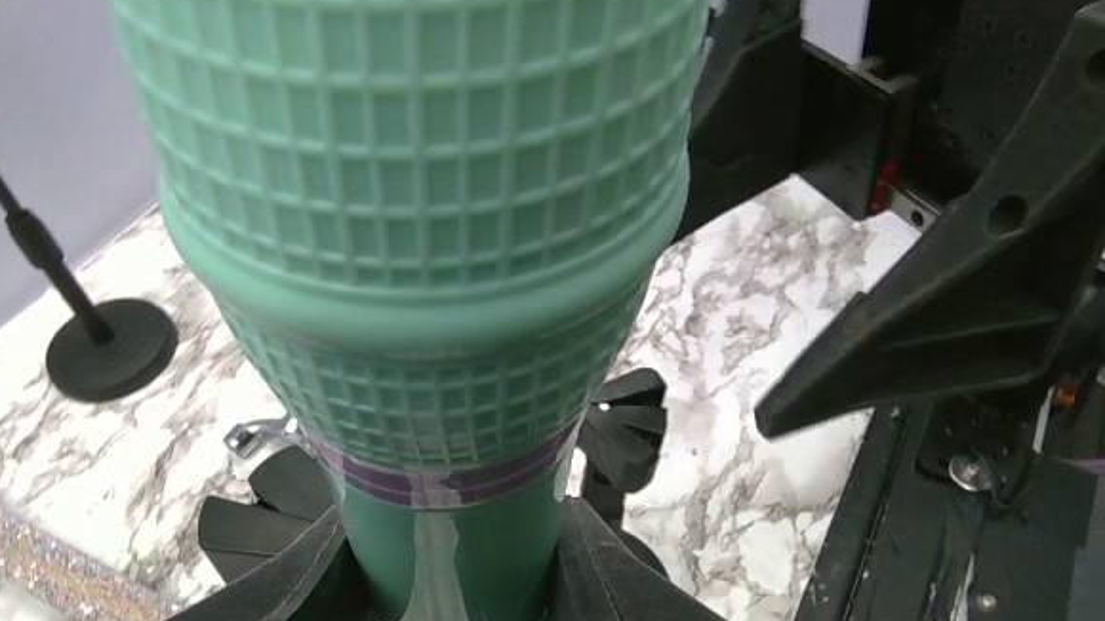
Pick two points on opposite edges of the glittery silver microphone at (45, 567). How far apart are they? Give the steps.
True size ≈ 3.8 cm
Edges: (32, 593), (59, 541)
Apparent size = √((59 − 32)² + (593 − 541)²) = 59 px
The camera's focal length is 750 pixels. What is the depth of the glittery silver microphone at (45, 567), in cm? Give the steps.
Distance = focal length × true size ÷ apparent size = 750 × 3.8 ÷ 59 = 48.3 cm
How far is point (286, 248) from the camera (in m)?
0.060
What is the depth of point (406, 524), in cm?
9.7
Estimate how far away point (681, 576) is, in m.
0.511
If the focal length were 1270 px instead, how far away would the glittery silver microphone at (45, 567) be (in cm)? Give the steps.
Distance = focal length × true size ÷ apparent size = 1270 × 3.8 ÷ 59 = 81.8 cm
